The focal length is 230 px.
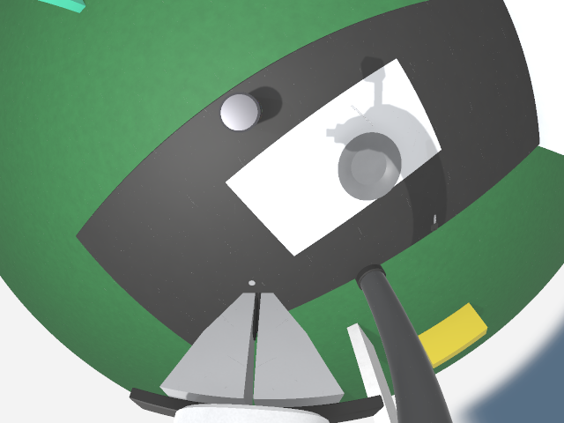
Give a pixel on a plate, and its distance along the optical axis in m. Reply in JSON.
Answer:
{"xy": [369, 166], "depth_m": 0.500}

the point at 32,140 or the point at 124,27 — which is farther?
the point at 32,140

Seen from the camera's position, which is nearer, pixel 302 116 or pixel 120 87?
pixel 302 116

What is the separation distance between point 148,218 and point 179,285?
229 millimetres

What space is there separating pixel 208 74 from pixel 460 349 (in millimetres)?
3107

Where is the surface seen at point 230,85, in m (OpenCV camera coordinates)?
(-0.250, -0.609, 1.002)

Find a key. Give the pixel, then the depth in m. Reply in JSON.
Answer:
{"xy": [434, 225], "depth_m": 0.585}

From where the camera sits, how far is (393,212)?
0.562 meters

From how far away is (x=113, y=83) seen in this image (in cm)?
91.7

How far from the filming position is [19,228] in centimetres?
123.3

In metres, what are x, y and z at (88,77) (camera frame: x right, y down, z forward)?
(-1.133, -0.787, 0.869)

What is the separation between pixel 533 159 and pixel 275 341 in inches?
103.85

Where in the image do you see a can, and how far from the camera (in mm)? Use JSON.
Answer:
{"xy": [240, 112], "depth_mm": 335}

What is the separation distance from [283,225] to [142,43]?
1.211 m

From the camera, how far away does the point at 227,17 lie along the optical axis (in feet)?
2.765

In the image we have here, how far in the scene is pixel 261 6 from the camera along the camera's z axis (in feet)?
2.718

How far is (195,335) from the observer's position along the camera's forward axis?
29.10 inches

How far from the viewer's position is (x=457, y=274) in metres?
1.659

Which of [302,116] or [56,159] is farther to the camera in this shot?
[56,159]

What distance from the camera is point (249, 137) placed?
46.9cm
